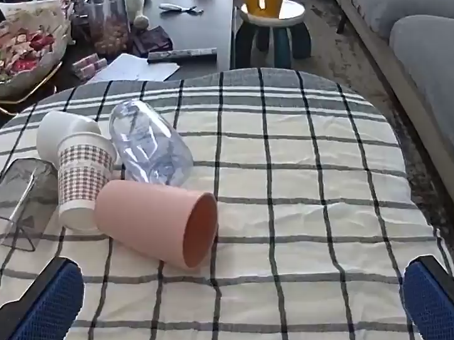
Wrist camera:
The pink cup at pixel (168, 223) is at a depth of 32.0cm.
The span of the pink cup at pixel (168, 223) from edge to edge is 6.6cm.
Along its longest axis, the pink cup at pixel (168, 223) measures 12.2cm.
